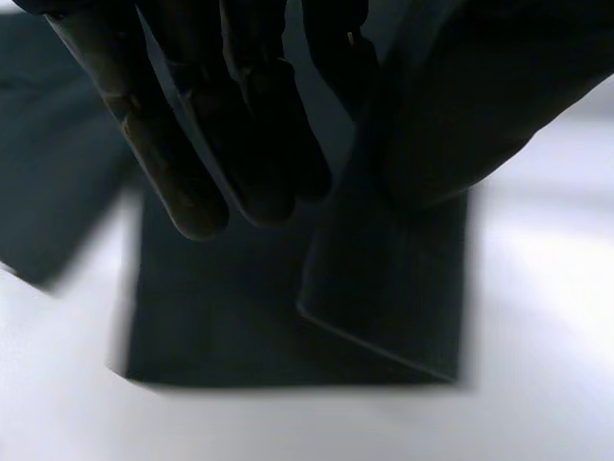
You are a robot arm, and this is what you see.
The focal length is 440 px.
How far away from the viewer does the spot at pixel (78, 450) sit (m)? 0.236
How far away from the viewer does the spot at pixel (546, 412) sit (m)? 0.211
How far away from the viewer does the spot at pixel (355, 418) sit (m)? 0.223
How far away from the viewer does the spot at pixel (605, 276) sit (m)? 0.233
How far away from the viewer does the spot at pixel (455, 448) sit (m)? 0.211
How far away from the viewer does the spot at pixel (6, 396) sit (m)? 0.263
